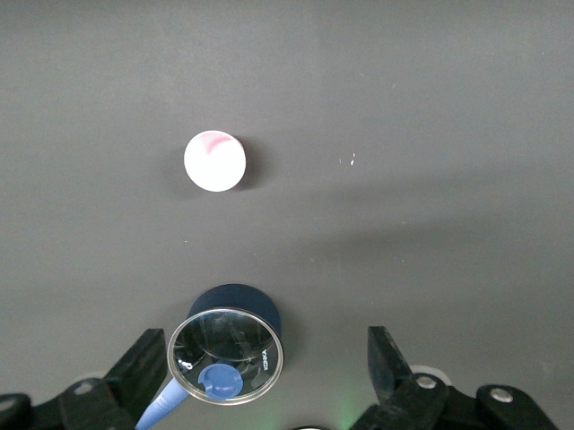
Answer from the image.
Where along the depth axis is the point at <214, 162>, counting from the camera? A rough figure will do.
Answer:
45 cm
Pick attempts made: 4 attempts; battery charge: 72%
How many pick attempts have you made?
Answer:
4 attempts
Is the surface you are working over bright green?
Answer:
No, it's grey.
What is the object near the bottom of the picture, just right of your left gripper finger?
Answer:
A pot with a clear lid
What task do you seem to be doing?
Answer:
You seem to be reaching toward the lidded pot, perhaps to handle it or its lid.
